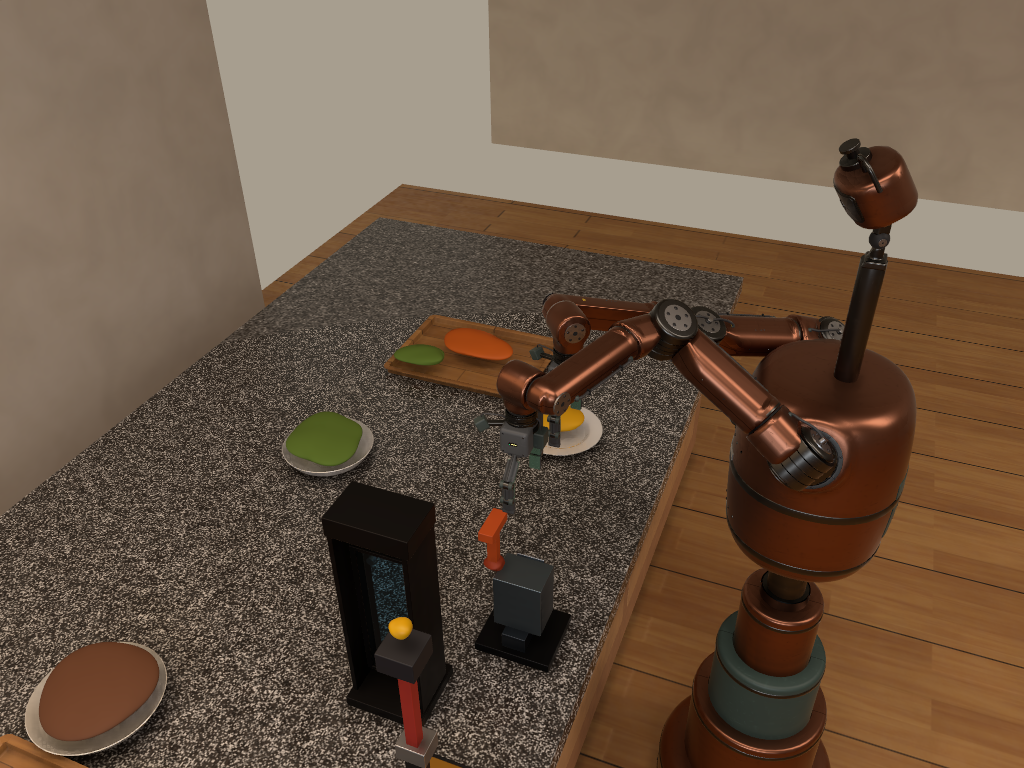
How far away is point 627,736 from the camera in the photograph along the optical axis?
9.764ft

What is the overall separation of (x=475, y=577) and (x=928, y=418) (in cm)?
304.0

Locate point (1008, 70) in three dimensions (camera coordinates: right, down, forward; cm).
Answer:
(340.5, -215.0, 604.7)

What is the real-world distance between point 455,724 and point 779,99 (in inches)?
234.94

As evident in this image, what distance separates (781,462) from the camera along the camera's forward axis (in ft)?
5.788

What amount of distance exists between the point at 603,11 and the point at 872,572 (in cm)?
496.7

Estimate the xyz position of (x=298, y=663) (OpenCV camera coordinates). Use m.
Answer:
(-0.513, 0.672, 2.120)

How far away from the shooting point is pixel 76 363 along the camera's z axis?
12.051ft

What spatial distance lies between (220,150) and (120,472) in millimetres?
2068

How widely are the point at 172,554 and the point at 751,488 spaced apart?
5.099ft

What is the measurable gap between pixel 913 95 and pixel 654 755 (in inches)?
210.41

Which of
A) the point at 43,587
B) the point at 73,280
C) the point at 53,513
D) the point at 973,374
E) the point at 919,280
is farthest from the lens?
the point at 919,280

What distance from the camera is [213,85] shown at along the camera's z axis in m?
4.094

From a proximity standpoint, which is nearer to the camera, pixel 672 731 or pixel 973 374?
pixel 672 731

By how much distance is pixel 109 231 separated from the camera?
369.3 centimetres

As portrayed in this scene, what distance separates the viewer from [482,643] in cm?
213.3

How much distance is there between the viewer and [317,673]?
2.096 m

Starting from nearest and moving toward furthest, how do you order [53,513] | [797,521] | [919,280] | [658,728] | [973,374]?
[797,521] < [53,513] < [658,728] < [973,374] < [919,280]

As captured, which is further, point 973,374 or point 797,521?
point 973,374

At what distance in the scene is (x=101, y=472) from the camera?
2.714 m

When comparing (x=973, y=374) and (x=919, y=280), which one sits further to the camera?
(x=919, y=280)

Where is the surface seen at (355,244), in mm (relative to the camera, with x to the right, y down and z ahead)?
(-715, -637, 4027)

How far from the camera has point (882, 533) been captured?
1.993m
